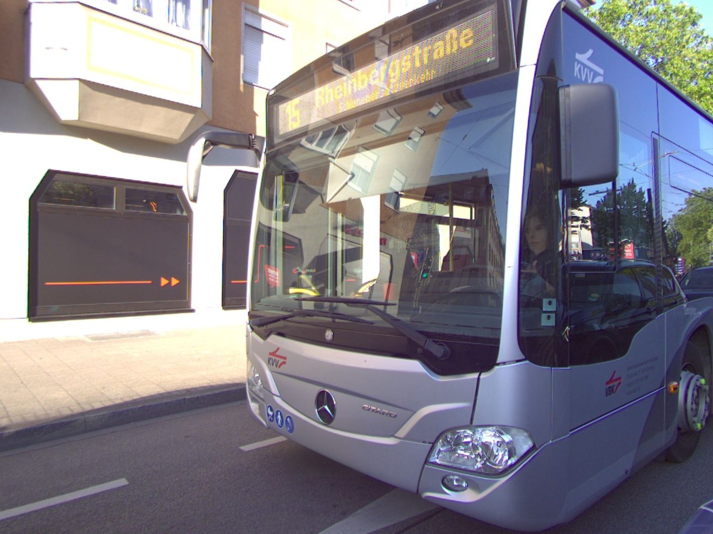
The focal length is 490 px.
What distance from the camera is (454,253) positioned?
5745 millimetres

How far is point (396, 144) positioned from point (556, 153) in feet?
3.27

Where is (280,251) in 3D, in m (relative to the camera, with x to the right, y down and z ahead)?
(-0.66, -0.13, 4.26)

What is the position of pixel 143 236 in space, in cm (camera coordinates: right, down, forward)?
(-407, -55, 916)

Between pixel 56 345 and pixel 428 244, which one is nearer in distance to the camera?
pixel 428 244

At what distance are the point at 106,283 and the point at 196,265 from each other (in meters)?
1.67

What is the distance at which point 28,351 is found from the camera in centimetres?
673

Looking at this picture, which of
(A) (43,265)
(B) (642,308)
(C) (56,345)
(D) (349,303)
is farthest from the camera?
(A) (43,265)

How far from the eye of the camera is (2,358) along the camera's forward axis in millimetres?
6265

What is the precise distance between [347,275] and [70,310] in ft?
20.0

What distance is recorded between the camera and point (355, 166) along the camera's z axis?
335 centimetres

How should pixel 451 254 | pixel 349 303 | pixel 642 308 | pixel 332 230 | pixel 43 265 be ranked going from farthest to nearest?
pixel 43 265
pixel 451 254
pixel 332 230
pixel 642 308
pixel 349 303

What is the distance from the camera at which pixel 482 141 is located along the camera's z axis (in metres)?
2.71

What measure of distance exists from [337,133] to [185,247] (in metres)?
7.26

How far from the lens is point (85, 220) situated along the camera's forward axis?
839 centimetres

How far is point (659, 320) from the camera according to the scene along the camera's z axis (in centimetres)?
329

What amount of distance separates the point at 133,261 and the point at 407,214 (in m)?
6.98

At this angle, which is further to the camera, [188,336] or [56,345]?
[188,336]

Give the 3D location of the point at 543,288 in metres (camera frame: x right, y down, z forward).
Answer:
(0.91, 0.10, 2.50)

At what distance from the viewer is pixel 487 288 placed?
2.44 m

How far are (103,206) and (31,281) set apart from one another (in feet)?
5.65

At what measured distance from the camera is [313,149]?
11.8 feet

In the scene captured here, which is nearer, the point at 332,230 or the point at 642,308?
the point at 642,308
